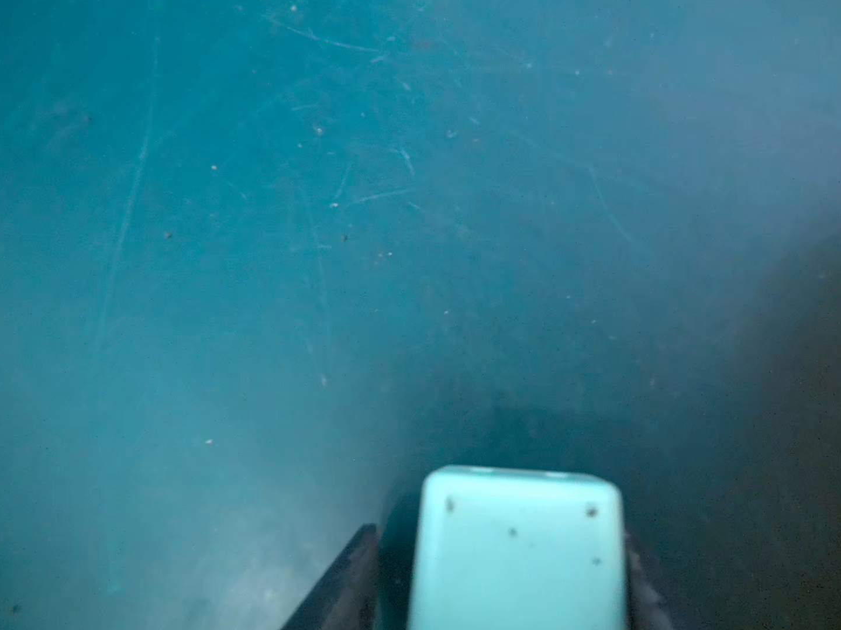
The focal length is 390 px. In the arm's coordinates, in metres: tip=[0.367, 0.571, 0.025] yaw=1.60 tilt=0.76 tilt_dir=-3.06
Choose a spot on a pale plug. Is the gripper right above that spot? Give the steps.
Pale plug: at (518, 582)
Where the gripper would land: (501, 560)
Error right in the picture ≈ 0.003 m
Error up in the picture ≈ 0.001 m
Picture right, in the arm's axes = (cos(yaw), sin(yaw)) = (cos(1.60), sin(1.60)) = (-0.029, 1.000)
Picture up, in the arm's axes = (-sin(yaw), cos(yaw)) = (-1.000, -0.029)
Move = error right × picture right + error up × picture up = 0.003 × (-0.029, 1.000) + 0.001 × (-1.000, -0.029) = (-0.001, 0.003) m
Goal = tip + move = (0.367, 0.571) + (-0.001, 0.003) = (0.366, 0.574) m
Length of the move = √((-0.001)² + 0.003²) = 0.003 m
Lined up (within 0.02 m)? 0.003 < 0.02, so yes
